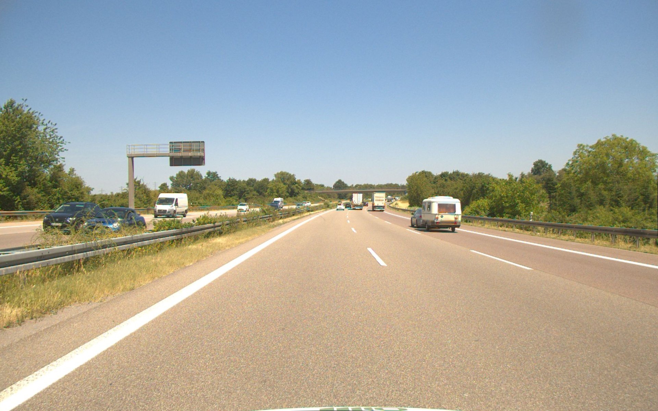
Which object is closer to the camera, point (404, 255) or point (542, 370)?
point (542, 370)

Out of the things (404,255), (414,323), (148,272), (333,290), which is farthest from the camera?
(404,255)

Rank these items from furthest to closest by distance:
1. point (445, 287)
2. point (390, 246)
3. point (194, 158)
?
point (194, 158)
point (390, 246)
point (445, 287)

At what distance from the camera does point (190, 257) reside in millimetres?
15342

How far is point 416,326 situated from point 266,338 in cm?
197

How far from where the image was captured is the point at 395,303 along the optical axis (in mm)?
8614

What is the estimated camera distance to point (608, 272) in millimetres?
13502

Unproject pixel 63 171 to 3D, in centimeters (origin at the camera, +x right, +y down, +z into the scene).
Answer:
(-2659, -291, 5437)

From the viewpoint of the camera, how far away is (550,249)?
68.8 feet

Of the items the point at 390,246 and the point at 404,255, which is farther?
the point at 390,246

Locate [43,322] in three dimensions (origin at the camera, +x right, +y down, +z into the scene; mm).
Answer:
(-3881, 1522, 7367)

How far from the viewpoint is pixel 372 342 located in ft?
20.3

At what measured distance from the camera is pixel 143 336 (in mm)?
6423

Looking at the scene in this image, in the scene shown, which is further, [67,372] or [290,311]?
[290,311]

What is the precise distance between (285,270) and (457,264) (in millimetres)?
4863

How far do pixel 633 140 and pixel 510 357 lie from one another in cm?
8092

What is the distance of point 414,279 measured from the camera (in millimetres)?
11672

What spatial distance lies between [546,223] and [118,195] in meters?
58.4

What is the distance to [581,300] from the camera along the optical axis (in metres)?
9.35

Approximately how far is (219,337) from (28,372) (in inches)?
78.9

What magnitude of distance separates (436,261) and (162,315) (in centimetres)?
953

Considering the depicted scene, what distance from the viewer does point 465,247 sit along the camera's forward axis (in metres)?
21.1

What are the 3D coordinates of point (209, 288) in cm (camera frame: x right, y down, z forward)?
(-228, 150, 1010)
